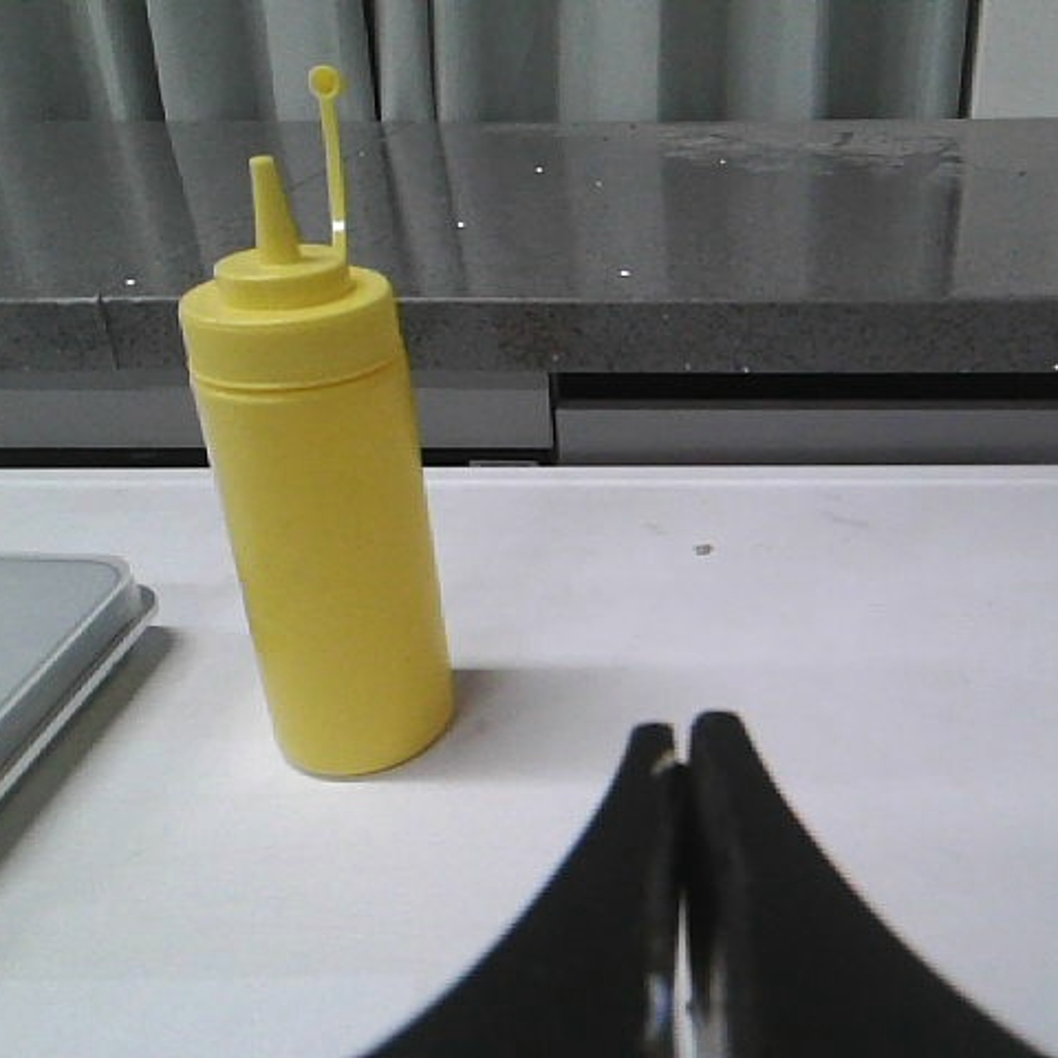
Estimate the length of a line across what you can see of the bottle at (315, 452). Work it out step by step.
True span: about 19.9 cm
Edge pixels: (254, 157), (381, 767)
Span in the image = sqrt((381 - 254)^2 + (767 - 157)^2) = 623 px
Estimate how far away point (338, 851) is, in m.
0.344
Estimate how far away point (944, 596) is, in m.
0.474
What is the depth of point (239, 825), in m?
0.355
